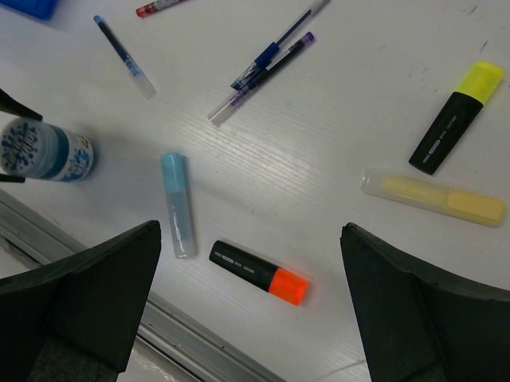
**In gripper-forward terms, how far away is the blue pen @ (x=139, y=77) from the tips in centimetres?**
Approx. 27.1 cm.

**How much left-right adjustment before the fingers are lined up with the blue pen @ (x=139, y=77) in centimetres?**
Left 14.8 cm.

